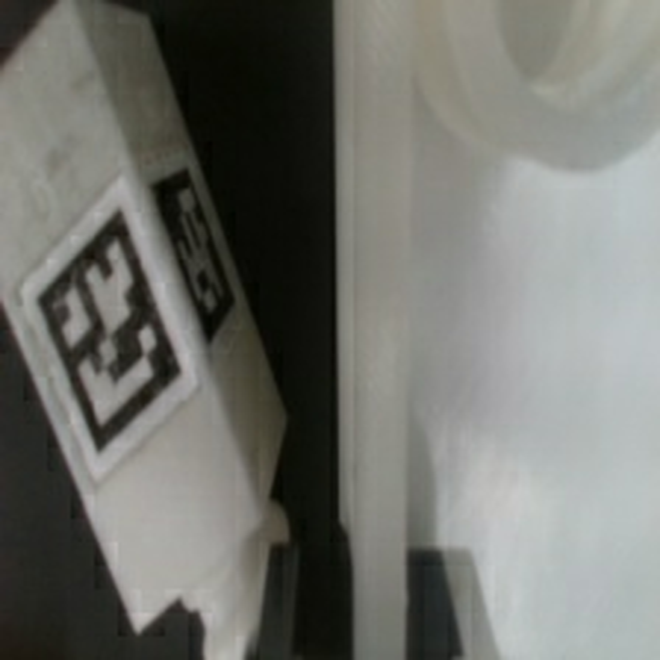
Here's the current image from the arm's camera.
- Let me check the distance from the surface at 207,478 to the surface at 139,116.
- 41 millimeters
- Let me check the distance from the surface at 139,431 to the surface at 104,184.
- 26 millimeters
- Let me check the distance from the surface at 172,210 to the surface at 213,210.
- 19 millimeters
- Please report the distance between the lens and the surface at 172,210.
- 91 millimeters
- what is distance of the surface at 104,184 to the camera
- 83 millimeters
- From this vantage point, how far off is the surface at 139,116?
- 89 millimeters
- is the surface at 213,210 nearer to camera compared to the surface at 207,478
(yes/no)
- No
